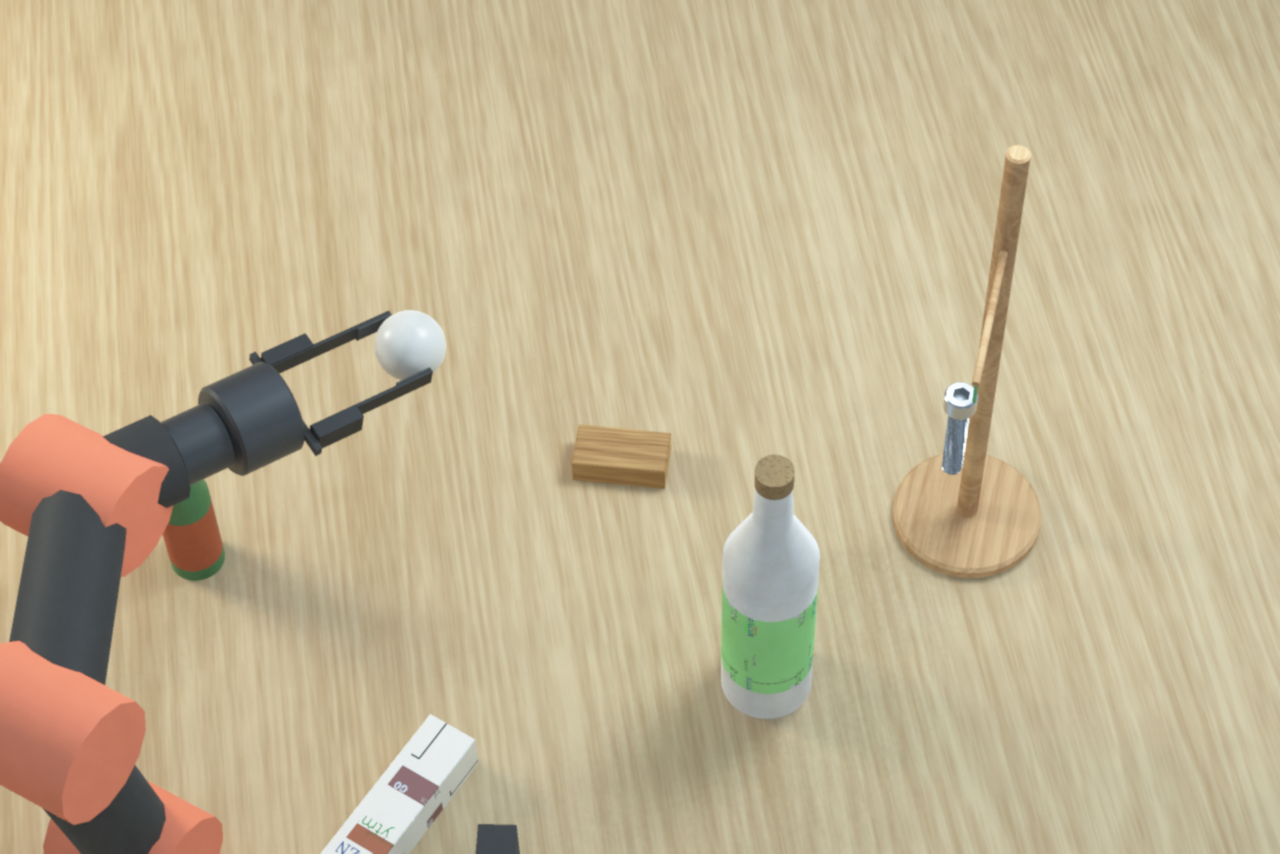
the block at 621,456 z distance from camera = 7.6 feet.
the bottle at 769,600 / the bolt at 956,425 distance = 0.7 feet.
estimated depth of the bolt at 956,425 = 6.5 feet.
the spot at pixel 717,146 depth (from camera) = 8.5 feet.
the bottle at 769,600 distance from viewpoint = 6.7 feet.
camera range to the ball at 409,344 = 6.8 feet.
